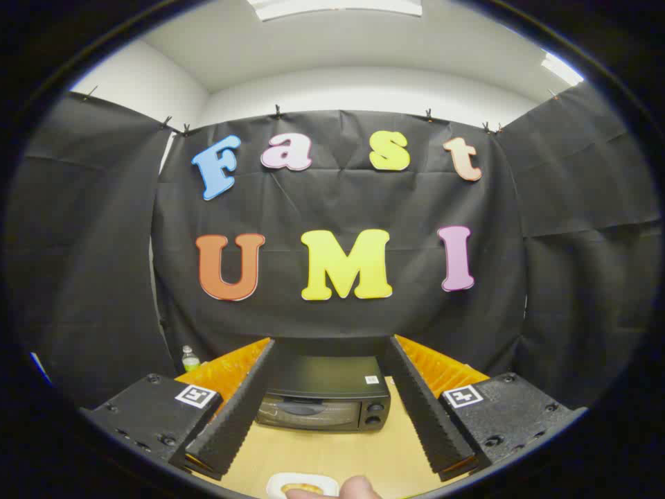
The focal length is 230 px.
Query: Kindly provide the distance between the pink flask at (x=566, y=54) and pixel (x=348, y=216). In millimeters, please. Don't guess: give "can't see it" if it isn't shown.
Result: can't see it
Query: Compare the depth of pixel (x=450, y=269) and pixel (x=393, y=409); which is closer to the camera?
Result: pixel (x=393, y=409)
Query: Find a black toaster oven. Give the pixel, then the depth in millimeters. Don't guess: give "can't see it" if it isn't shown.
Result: (x=323, y=396), 376 millimetres
